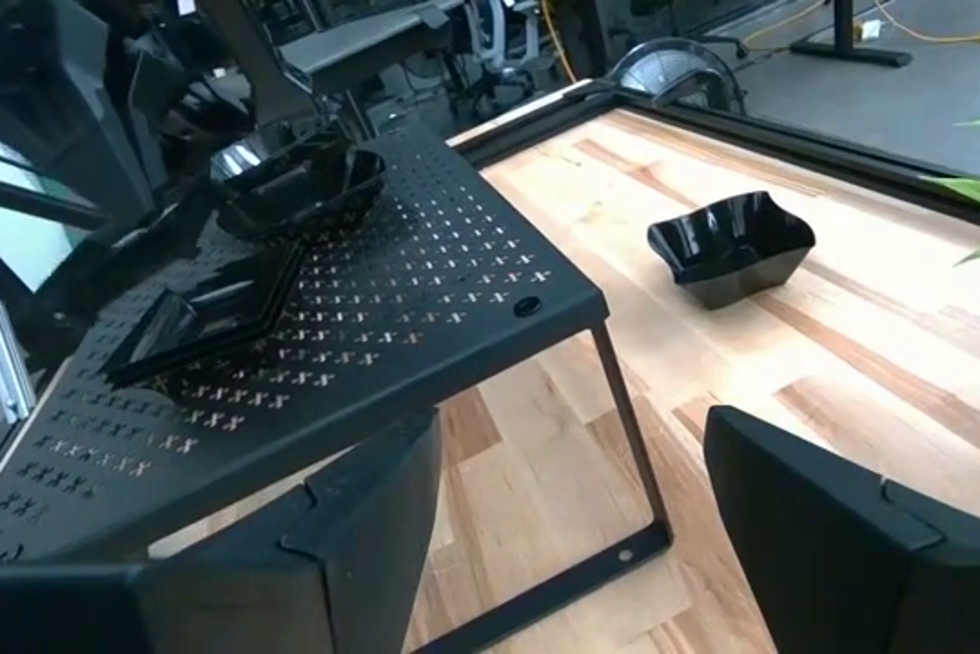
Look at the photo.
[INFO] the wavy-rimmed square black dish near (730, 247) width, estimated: 8.5 cm
